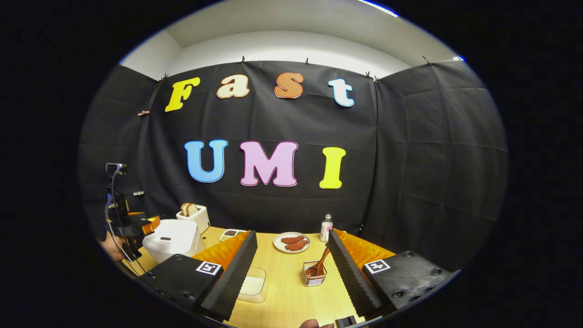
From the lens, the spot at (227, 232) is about 0.77 m away.
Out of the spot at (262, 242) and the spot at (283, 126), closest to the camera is the spot at (262, 242).
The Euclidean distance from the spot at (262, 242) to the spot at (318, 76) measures 1.34 m.
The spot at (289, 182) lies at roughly 0.91 m from the camera.
